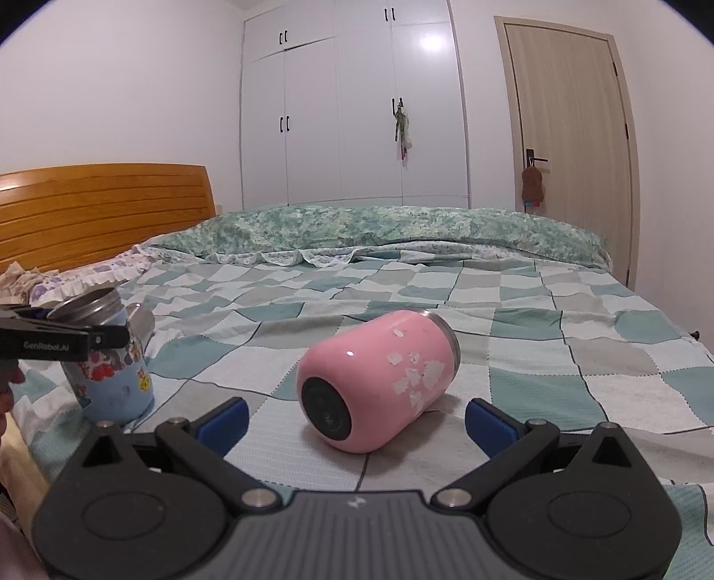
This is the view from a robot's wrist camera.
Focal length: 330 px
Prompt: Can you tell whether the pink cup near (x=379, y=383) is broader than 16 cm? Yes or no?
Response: No

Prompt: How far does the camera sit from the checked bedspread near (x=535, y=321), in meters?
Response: 0.418 m

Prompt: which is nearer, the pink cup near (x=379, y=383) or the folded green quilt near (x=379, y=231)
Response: The pink cup

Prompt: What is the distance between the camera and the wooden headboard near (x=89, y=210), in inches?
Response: 45.6 in

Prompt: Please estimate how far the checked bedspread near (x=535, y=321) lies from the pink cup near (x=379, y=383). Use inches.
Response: 12.9 in

